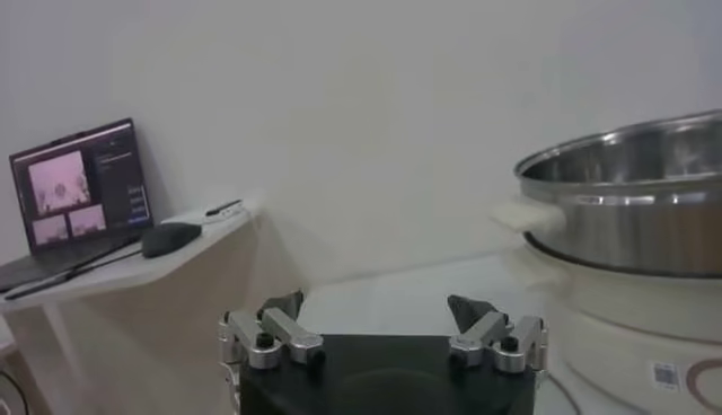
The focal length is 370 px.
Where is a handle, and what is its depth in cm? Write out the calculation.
Pixel: (525, 215)
Edges: (490, 214), (563, 214)
Apparent span = 563 − 490 = 73 px
Real span ≈ 6.9 cm
Depth = focal length × real span ÷ apparent span = 370 × 6.9 ÷ 73 = 35.0 cm
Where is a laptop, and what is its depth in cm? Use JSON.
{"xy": [76, 175], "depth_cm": 84.9}
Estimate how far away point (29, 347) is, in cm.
104.3
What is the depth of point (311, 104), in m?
0.740
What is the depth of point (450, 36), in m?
0.666
